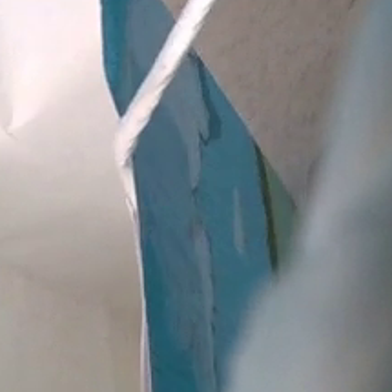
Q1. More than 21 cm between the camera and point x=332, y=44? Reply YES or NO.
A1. YES

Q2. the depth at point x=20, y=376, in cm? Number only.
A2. 23.2

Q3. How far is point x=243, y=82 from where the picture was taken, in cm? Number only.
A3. 51.1

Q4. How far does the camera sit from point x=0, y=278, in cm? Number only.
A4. 23.7

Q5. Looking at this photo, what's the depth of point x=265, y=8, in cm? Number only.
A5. 53.2

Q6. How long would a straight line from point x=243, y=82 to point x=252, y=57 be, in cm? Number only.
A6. 2.1

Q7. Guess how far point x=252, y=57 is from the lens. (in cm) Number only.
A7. 51.8

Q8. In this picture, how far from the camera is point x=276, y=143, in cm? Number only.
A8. 48.9

